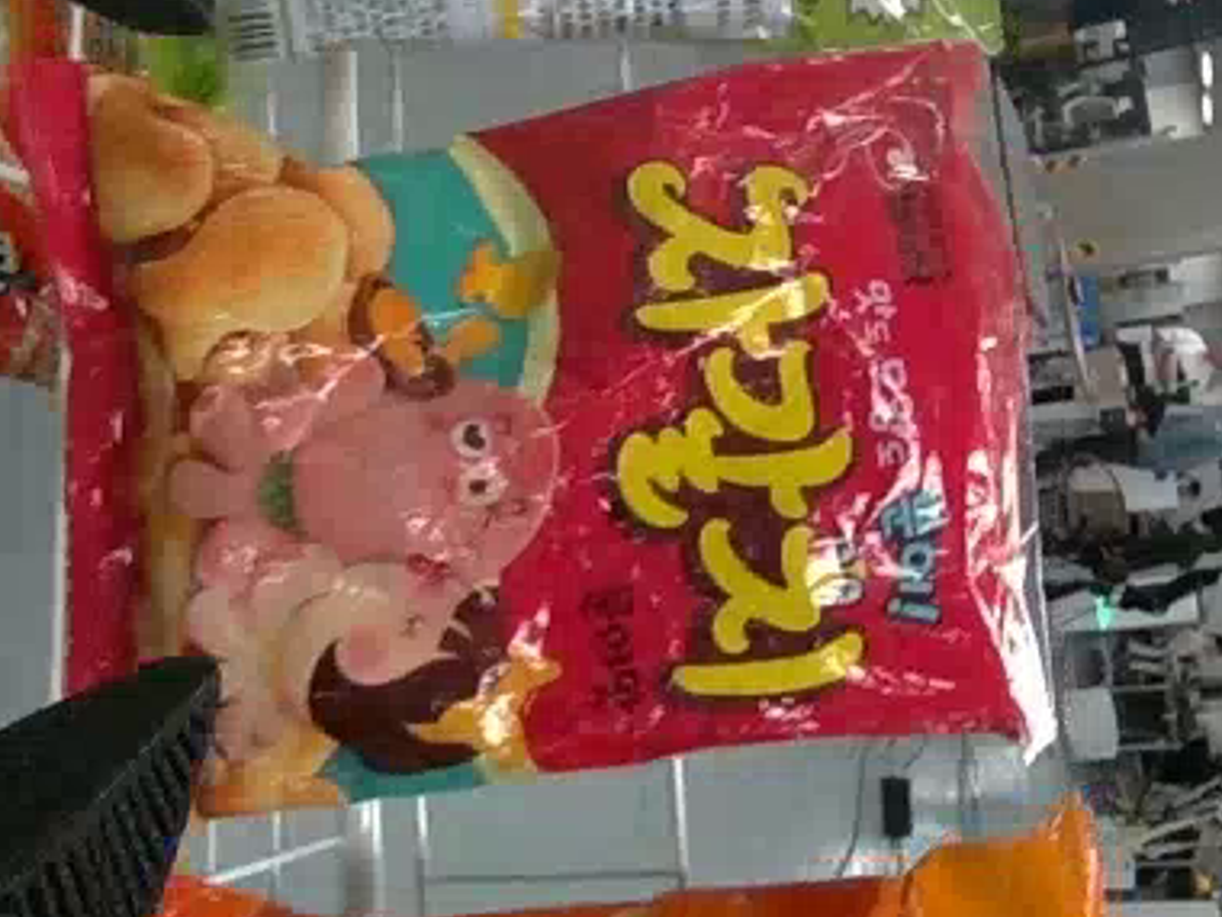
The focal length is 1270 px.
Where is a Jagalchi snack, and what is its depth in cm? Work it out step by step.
Pixel: (580, 435)
Opposite edges: (73, 444), (1018, 360)
Apparent size = sqrt((1018 - 73)^2 + (444 - 360)^2) = 949 px
True size ≈ 21.7 cm
Distance = focal length * true size / apparent size = 1270 * 21.7 / 949 = 29.0 cm
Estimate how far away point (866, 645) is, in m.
0.285
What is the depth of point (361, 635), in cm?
26.6
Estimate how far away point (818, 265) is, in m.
0.296
